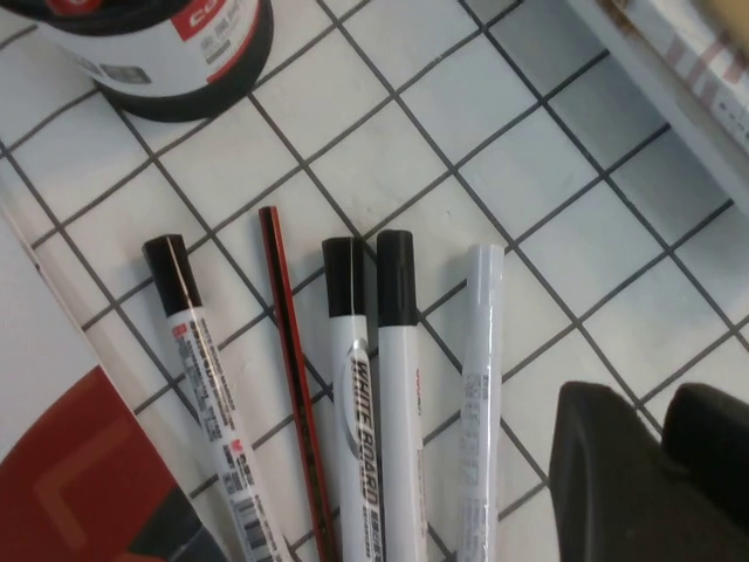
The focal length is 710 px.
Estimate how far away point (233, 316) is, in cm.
28.6
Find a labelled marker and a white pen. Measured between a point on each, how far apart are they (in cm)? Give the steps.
Labelled marker: at (198, 350), depth: about 27.1 cm
White pen: at (480, 386), depth: about 26.7 cm
Offset in the image plane: about 10.8 cm
Depth offset = 27.1 - 26.7 = 0.4 cm
Total distance = sqrt(offset in the image plane^2 + depth offset^2) = sqrt(10.8^2 + 0.4^2) = 10.8 cm
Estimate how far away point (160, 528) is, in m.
0.273
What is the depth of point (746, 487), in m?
0.095
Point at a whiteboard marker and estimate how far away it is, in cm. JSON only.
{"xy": [357, 398], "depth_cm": 26.8}
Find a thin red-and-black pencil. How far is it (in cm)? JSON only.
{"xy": [293, 386], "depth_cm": 27.8}
